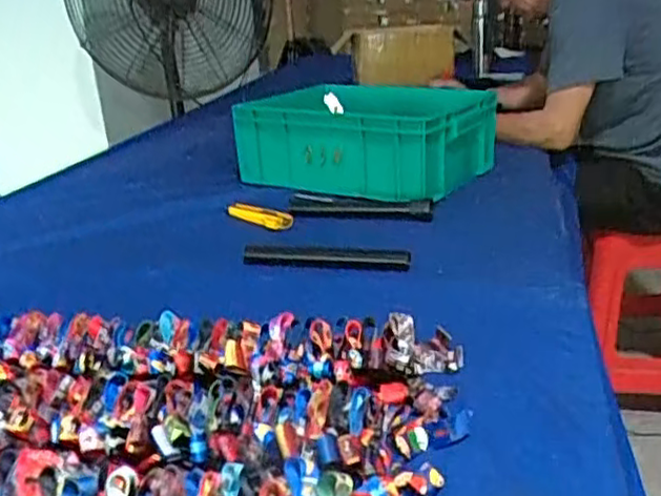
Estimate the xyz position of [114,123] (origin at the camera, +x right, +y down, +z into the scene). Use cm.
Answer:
(-65.2, -37.6, 215.5)

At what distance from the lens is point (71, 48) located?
1944 mm

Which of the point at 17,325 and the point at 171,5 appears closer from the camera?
the point at 17,325

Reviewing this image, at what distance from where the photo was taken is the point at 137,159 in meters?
1.28

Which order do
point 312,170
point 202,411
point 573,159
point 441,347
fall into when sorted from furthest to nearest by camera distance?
point 573,159 > point 312,170 > point 441,347 > point 202,411

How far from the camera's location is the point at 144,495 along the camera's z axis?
0.49 metres

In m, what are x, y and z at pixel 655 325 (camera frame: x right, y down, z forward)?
(0.982, 0.234, 2.080)

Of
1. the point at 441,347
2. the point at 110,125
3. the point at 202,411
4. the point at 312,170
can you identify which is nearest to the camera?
the point at 202,411

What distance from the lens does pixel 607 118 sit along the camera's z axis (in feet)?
4.65

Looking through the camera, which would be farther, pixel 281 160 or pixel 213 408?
pixel 281 160

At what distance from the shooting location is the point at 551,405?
0.62 meters

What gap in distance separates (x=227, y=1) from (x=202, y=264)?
1.22 m

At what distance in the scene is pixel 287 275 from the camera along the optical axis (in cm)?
92.4

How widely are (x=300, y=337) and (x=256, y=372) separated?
0.07 m

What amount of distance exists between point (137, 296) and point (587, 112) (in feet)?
3.04

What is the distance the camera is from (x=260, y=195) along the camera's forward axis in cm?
125.0

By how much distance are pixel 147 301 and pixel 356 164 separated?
1.289 ft

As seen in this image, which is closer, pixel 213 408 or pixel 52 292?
pixel 213 408

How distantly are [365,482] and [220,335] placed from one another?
0.847 ft

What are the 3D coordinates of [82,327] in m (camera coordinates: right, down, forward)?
(-0.254, 0.082, 0.735)

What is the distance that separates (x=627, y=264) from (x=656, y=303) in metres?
0.56

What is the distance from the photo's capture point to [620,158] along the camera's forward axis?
150.4 cm

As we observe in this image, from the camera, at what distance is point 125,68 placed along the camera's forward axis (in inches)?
75.82
